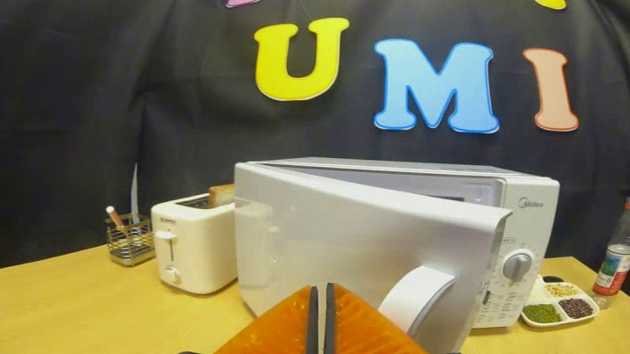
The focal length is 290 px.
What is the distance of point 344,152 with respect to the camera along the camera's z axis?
2.552ft

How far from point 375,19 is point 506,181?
29.67 inches

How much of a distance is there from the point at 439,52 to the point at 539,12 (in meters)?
0.482

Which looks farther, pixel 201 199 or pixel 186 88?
pixel 186 88

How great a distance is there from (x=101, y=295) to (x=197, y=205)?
272 mm

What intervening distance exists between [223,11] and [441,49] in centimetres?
81.4

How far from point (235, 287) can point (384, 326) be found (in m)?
0.412

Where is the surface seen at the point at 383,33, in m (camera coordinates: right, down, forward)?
(0.199, -0.493, 0.747)

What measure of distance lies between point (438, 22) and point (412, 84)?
27.3 centimetres

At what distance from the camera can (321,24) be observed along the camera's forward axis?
2.626 ft

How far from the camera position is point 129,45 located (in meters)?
0.826

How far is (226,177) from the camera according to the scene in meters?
0.880

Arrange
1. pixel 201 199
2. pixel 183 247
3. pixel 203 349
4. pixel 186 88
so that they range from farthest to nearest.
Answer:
pixel 186 88 → pixel 201 199 → pixel 183 247 → pixel 203 349

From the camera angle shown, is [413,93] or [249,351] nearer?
[249,351]

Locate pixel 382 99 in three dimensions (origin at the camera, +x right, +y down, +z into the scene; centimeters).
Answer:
(18.3, -24.4, 74.8)

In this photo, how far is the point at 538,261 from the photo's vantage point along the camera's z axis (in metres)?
0.251

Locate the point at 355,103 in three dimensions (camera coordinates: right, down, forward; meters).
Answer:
(0.112, -0.235, 0.768)

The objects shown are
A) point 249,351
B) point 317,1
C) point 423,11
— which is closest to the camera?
point 249,351

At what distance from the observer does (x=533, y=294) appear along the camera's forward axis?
0.330m

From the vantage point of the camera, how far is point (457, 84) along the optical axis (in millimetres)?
686

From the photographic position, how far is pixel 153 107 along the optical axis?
0.945 meters

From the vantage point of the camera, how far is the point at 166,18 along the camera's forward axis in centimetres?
93.9
